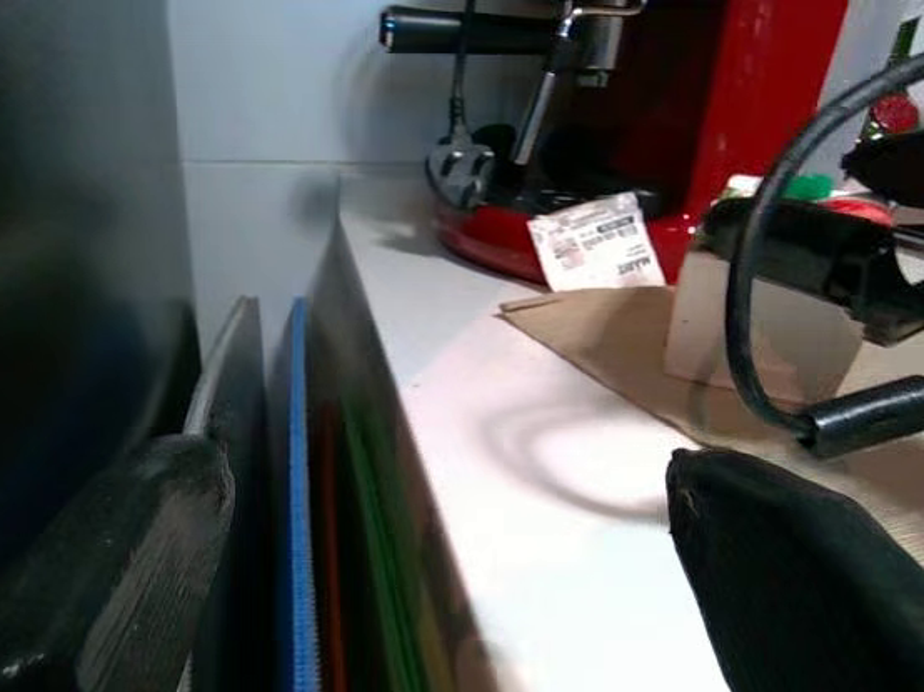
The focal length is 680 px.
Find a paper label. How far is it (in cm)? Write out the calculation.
Location: (592, 245)
Endpoints: (582, 204), (606, 287)
Span in the image = sqrt((606 - 582)^2 + (287 - 204)^2) = 86 px
Real span ≈ 5.3 cm
Distance = focal length * real span / span in the image = 680 * 5.3 / 86 = 41.9 cm
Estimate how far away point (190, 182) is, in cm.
58.7
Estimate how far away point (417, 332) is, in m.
0.35
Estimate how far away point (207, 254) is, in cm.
61.8
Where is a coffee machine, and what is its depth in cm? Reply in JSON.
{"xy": [711, 70], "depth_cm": 40.4}
